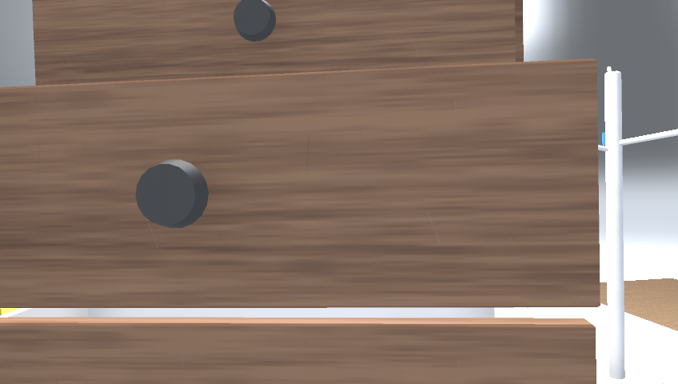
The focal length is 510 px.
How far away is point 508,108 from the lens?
0.693 ft

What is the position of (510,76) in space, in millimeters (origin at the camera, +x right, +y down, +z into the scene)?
(70, -47, 211)

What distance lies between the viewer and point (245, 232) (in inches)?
8.82

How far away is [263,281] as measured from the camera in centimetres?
22.4

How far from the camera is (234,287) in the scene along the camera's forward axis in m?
0.225

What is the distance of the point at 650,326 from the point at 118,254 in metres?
0.982

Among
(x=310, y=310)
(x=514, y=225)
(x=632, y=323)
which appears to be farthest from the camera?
(x=632, y=323)

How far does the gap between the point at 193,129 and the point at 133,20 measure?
0.189 m

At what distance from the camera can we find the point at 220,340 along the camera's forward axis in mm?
232

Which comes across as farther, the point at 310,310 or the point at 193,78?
the point at 310,310

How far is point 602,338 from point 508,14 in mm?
726

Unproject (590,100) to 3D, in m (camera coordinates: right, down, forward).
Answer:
(0.102, -0.037, 0.208)

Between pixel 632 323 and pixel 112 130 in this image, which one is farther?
pixel 632 323

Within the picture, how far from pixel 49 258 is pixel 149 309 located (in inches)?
7.42

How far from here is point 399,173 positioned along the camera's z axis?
21.6 cm

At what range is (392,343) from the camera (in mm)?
224

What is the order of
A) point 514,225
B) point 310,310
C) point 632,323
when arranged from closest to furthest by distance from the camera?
point 514,225 → point 310,310 → point 632,323

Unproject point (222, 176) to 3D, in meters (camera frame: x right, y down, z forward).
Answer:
(-0.051, -0.007, 0.224)

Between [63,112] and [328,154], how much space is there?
0.121 metres

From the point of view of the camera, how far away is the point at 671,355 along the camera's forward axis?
78.0 centimetres

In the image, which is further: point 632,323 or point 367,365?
point 632,323

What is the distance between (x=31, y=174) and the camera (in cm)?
23.4

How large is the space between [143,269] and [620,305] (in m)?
0.631
